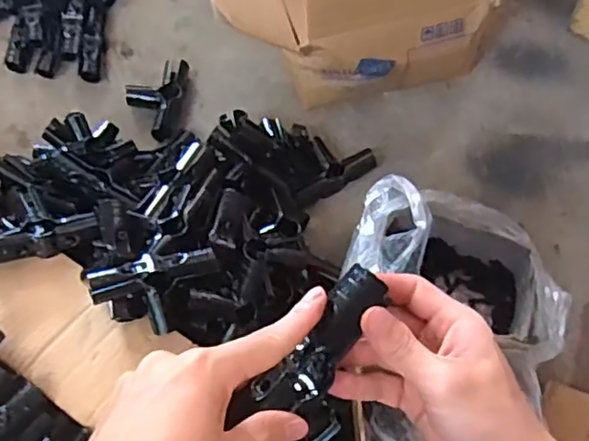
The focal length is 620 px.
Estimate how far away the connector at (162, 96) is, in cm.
94.2
